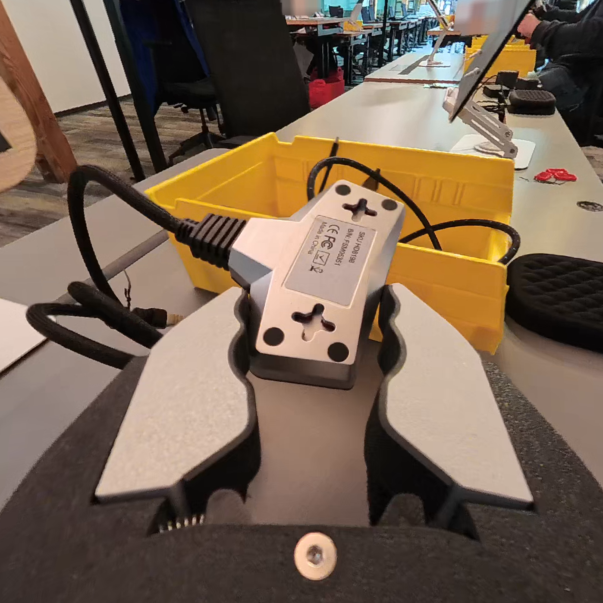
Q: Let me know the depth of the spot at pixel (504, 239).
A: About 12.7 in.
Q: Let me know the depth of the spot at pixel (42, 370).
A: About 11.2 in.
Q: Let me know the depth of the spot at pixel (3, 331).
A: About 12.5 in.
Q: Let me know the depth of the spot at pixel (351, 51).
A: About 196.3 in.
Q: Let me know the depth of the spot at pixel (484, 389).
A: About 3.1 in.
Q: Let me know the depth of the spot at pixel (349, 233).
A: About 5.7 in.
